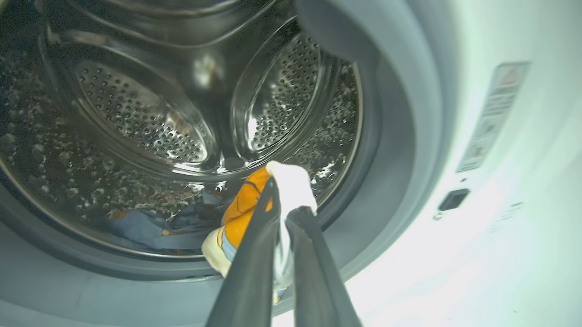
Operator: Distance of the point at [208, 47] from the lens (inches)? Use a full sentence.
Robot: The camera is separated from the point at [208, 47] by 15.0 inches.
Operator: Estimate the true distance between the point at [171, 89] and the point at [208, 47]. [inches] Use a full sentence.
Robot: Measured point to point, the point at [171, 89] and the point at [208, 47] are 4.1 inches apart.
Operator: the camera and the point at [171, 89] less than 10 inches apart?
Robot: no
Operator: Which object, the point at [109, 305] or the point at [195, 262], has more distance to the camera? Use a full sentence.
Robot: Of the point at [109, 305] and the point at [195, 262], the one with the larger depth is the point at [195, 262].
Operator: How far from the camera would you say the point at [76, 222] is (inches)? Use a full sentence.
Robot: From the viewpoint of this photo, the point at [76, 222] is 9.2 inches away.
